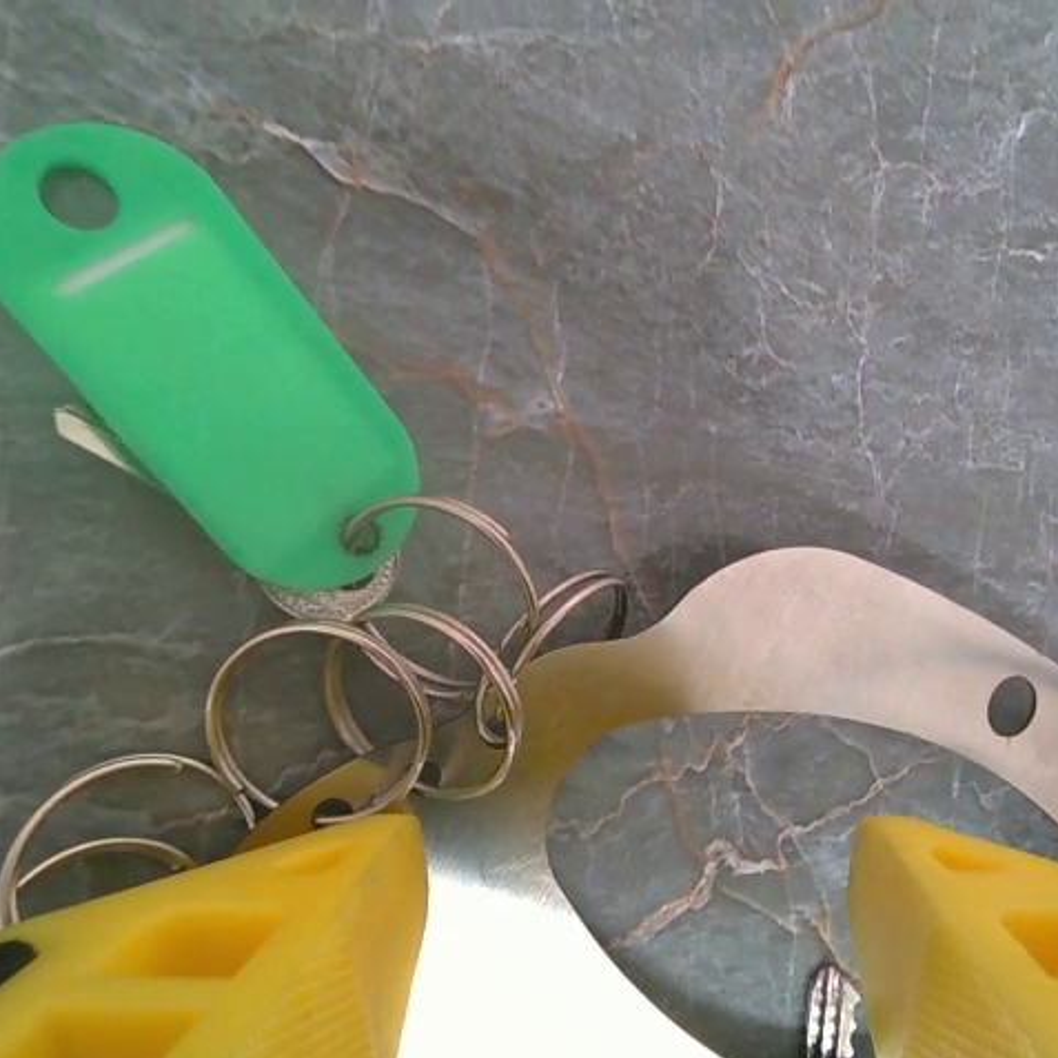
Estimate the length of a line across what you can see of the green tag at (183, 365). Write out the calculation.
Physical size ≈ 2.1 cm
Edge pixels: (111, 427), (287, 277)
Size in the image = √((287 - 111)² + (427 - 277)²) = 231 px
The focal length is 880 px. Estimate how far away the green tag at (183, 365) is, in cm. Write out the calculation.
Depth = focal length × physical size / size in the image = 880 × 2.1 / 231 = 8.0 cm
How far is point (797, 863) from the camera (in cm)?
12.7
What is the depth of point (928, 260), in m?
0.129
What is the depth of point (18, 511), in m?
0.081
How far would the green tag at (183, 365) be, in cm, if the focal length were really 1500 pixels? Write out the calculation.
Depth = focal length × physical size / size in the image = 1500 × 2.1 / 231 = 13.6 cm
